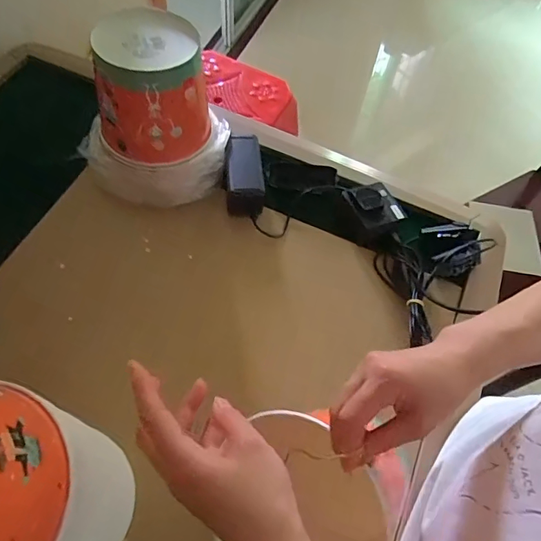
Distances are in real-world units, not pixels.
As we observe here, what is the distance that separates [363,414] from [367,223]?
38.2cm

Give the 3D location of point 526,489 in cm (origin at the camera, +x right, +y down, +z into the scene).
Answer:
(17.0, 14.5, 29.7)

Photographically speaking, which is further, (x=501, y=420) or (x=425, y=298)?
(x=425, y=298)

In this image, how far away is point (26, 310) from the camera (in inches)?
22.99

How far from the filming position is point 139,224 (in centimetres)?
65.6

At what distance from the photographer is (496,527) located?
309mm

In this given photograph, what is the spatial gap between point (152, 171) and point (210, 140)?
0.098 m

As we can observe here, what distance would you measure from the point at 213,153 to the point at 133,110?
0.427 feet

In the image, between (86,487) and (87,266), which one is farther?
(87,266)

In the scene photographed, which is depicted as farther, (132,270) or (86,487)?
(132,270)

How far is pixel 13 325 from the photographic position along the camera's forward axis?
57.1cm

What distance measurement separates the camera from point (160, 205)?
0.665 m

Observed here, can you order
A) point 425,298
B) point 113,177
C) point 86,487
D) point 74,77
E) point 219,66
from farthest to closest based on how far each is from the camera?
point 219,66
point 74,77
point 113,177
point 425,298
point 86,487

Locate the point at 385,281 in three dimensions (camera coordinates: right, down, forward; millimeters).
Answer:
(161, 15, 628)

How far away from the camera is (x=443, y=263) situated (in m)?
0.636

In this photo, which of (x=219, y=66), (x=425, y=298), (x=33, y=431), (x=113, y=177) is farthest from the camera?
(x=219, y=66)

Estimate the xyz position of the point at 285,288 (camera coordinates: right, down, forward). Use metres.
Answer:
(0.021, 0.027, 0.647)

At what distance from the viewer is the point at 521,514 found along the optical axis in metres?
0.292

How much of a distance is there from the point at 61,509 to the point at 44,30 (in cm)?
143.8

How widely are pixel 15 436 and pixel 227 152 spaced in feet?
1.689

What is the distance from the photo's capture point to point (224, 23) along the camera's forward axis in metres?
2.000

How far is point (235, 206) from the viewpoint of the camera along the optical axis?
2.186 ft

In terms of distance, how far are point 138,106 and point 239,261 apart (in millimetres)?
247
